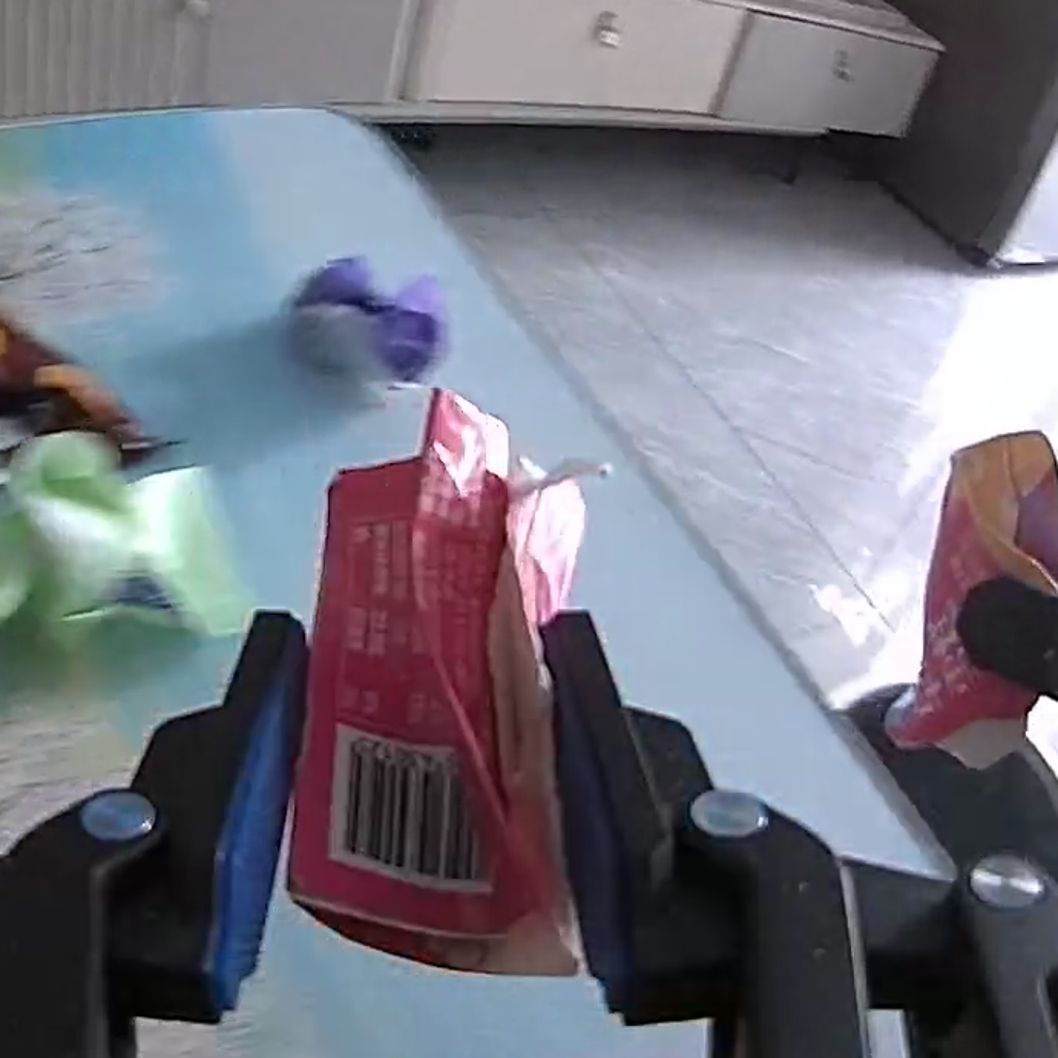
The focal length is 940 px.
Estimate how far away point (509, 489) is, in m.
0.120
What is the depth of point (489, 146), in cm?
158.3
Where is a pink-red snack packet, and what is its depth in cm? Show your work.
Location: (423, 793)
Edge pixels: (309, 680), (544, 682)
Apparent span = √((544 - 309)² + (682 - 680)²) = 235 px
Physical span ≈ 2.7 cm
Distance from the camera = focal length × physical span / apparent span = 940 × 2.7 / 235 = 10.8 cm
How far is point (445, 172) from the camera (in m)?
1.474
